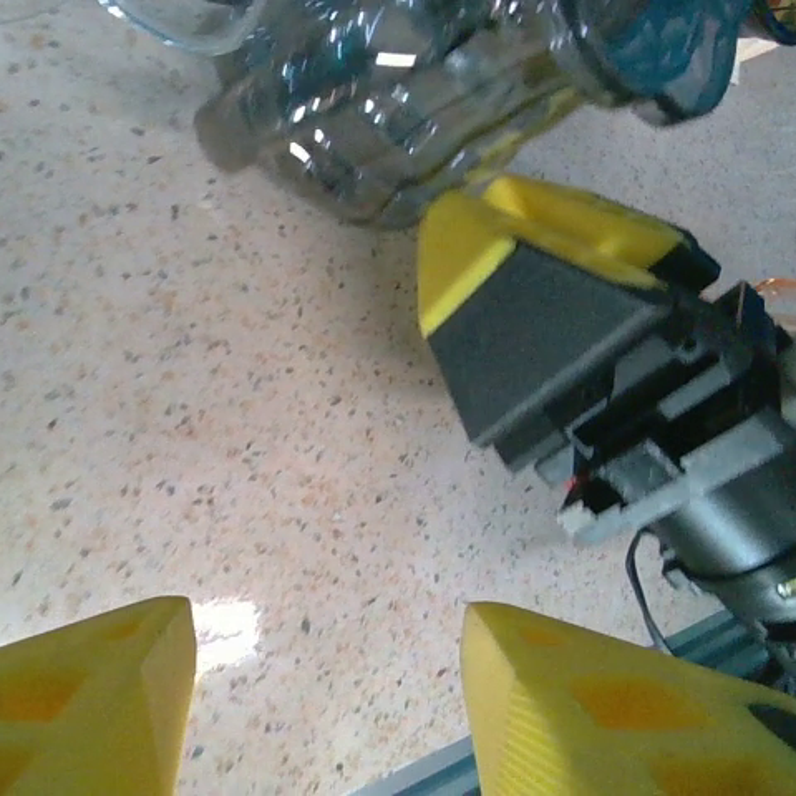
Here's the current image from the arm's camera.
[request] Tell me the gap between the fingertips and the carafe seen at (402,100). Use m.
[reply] roughly 0.128 m
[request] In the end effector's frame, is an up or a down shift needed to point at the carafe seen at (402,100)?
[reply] up
